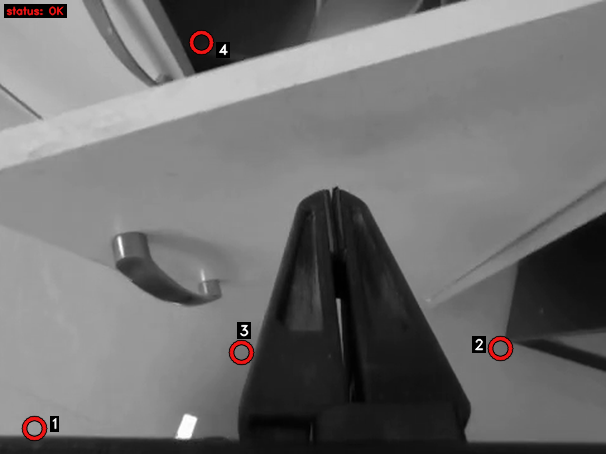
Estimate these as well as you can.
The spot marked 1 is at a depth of 35 in.
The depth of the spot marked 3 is 35 in.
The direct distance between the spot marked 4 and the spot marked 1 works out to 36 in.
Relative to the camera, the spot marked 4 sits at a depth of 16 in.
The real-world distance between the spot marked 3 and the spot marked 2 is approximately 21 in.
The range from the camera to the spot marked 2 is 32 in.
